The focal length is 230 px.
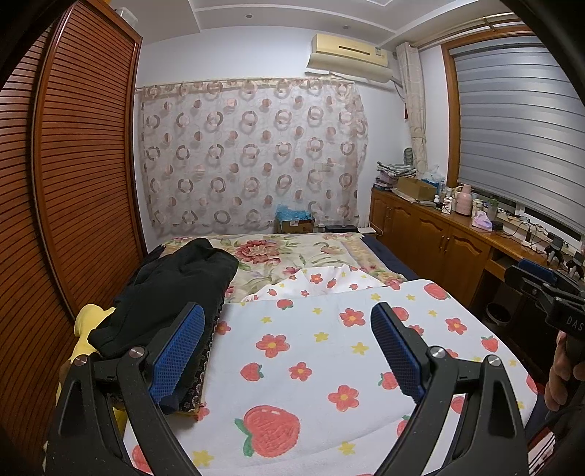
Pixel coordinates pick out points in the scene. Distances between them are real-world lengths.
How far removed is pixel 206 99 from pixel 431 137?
7.067 ft

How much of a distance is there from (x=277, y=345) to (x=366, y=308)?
0.20 metres

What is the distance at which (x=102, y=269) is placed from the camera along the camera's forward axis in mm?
759

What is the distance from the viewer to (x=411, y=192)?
1.66 meters

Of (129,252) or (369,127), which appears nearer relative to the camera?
(129,252)

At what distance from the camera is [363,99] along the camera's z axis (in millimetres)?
1847

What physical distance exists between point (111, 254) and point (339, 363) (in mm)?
1081

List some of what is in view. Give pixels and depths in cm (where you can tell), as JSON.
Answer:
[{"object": "floral bedspread", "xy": [293, 256], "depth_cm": 124.0}, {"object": "slatted wooden wardrobe", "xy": [80, 165]}, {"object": "circle-patterned curtain", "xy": [252, 154], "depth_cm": 192.5}]

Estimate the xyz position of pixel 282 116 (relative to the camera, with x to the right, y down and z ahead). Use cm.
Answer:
(-3.9, -120.0, 182.5)

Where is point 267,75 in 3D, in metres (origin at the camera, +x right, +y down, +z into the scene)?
(-0.181, -1.587, 1.639)

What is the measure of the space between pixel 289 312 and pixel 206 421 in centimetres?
24.6

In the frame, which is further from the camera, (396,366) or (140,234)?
(140,234)

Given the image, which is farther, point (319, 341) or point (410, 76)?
point (410, 76)

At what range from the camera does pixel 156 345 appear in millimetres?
73

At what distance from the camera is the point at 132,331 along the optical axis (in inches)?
8.78

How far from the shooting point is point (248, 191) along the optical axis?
2.05 meters

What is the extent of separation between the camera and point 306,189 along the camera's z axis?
6.982 feet

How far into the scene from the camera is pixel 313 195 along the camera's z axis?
2.16 meters
